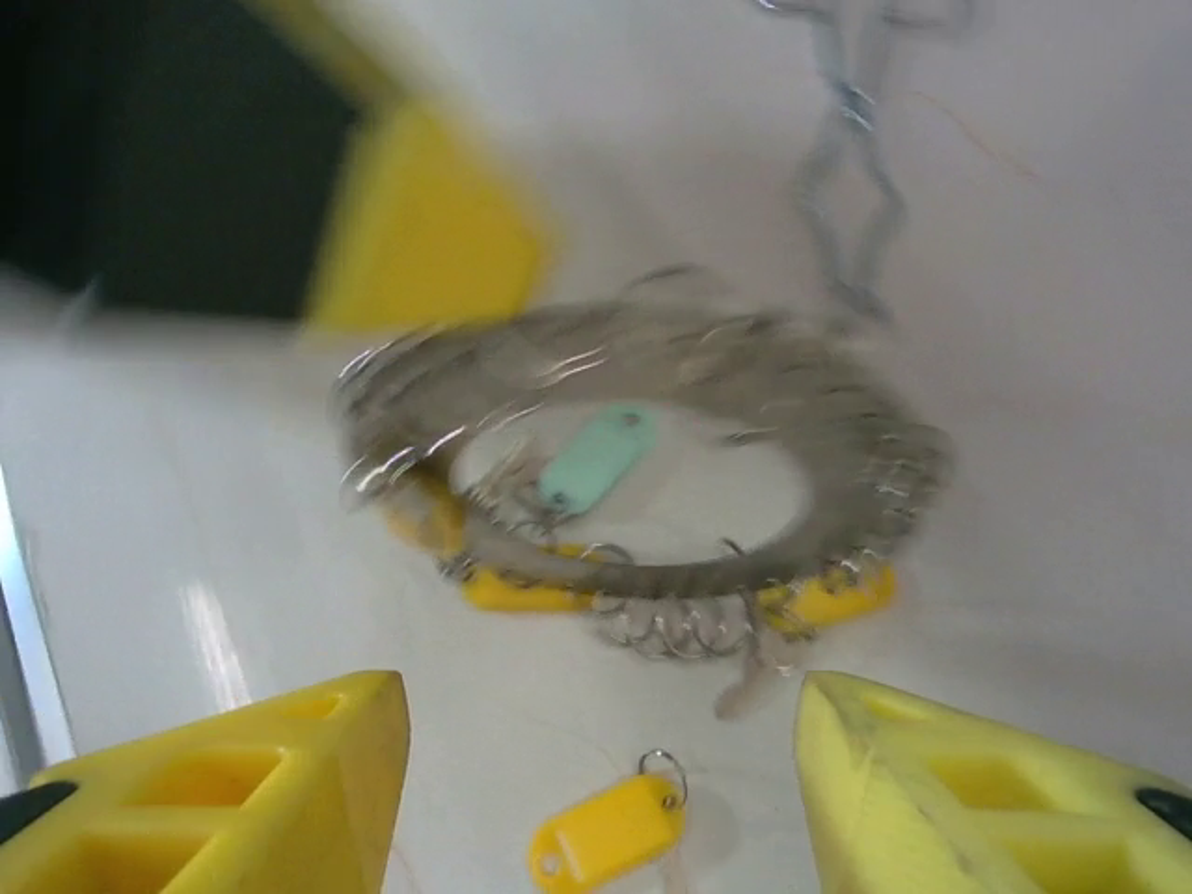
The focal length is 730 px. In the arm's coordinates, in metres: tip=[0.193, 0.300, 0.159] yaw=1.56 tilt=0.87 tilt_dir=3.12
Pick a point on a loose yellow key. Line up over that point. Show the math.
Loose yellow key: at (608, 833)
Where the gripper would land: (592, 737)
Offset right in the picture ≈ 0.004 m
Offset up in the picture ≈ -0.027 m
Picture right, in the arm's axes = (cos(yaw), sin(yaw)) = (cos(1.56), sin(1.56)) = (0.011, 1.000)
Picture up, in the arm's axes = (-sin(yaw), cos(yaw)) = (-1.000, 0.011)
Move = offset right * picture right + offset up * picture up = 0.004 * (0.011, 1.000) + (-0.027) * (-1.000, 0.011) = (0.027, 0.004) m
New position = tip + move = (0.193, 0.300) + (0.027, 0.004) = (0.220, 0.304) m
Distance to move = sqrt(0.027^2 + 0.004^2) = 0.027 m
Lined up before moving (within 0.02 m)? 0.027 >= 0.02, so no
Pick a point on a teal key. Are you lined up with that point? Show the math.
Teal key: at (596, 460)
Where the gripper would land: (592, 737)
Offset right in the picture ≈ 0.000 m
Offset up in the picture ≈ 0.093 m
Picture right, in the arm's axes = (cos(yaw), sin(yaw)) = (cos(1.56), sin(1.56)) = (0.011, 1.000)
Picture up, in the arm's axes = (-sin(yaw), cos(yaw)) = (-1.000, 0.011)
Move = offset right * picture right + offset up * picture up = 0.000 * (0.011, 1.000) + 0.093 * (-1.000, 0.011) = (-0.093, 0.001) m
New position = tip + move = (0.193, 0.300) + (-0.093, 0.001) = (0.100, 0.301) m
Distance to move = sqrt((-0.093)^2 + 0.001^2) = 0.093 m
Lined up (within 0.02 m)? 0.093 >= 0.02, so no
